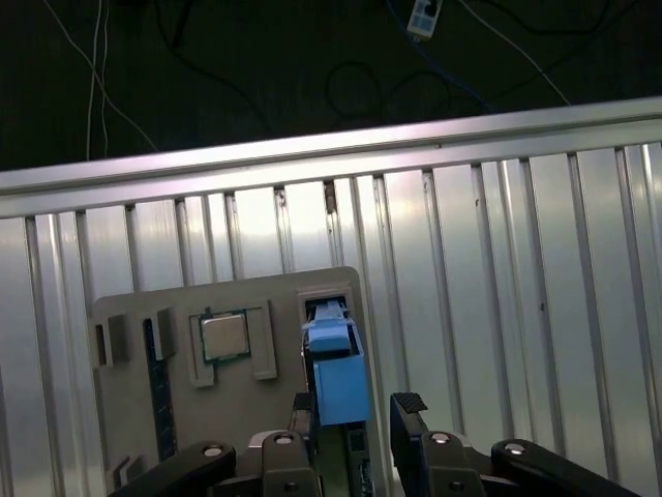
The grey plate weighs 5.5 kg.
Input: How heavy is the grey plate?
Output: 5.5 kg
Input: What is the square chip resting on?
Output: The grey plate
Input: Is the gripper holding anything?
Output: No, its fingers are open
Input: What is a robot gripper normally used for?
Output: It is used to grasp and move objects.
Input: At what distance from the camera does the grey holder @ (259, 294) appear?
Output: approx. 31.8 cm
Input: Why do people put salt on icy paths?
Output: Salt lowers the freezing point of water, which helps melt the ice.
